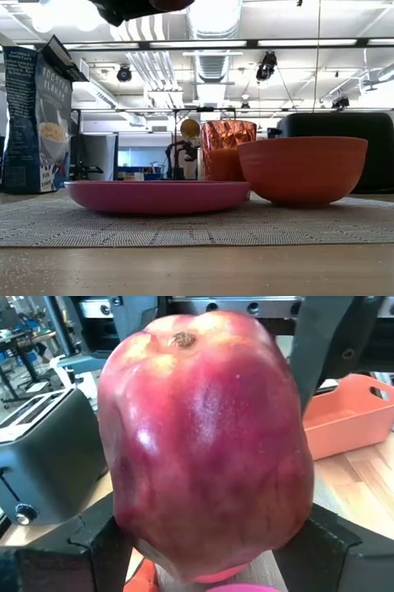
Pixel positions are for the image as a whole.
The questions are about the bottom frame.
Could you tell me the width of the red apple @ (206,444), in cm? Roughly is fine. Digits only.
5
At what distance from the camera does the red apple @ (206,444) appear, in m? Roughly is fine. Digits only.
0.06
